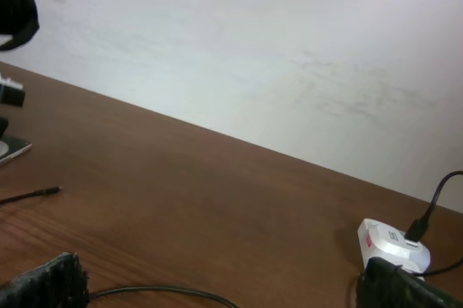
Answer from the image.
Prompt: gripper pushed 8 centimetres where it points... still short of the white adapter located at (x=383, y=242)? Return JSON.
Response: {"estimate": true}

